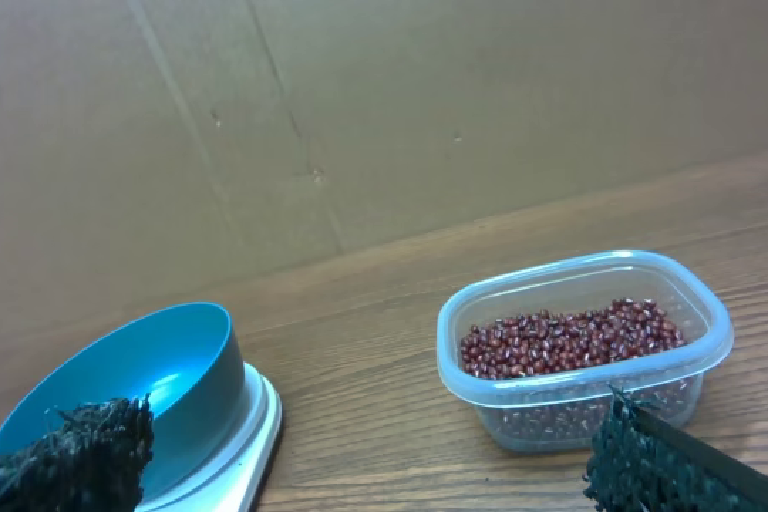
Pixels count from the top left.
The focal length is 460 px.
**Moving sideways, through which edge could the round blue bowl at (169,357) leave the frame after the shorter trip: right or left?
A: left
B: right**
A

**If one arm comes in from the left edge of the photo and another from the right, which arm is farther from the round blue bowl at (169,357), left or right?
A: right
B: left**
A

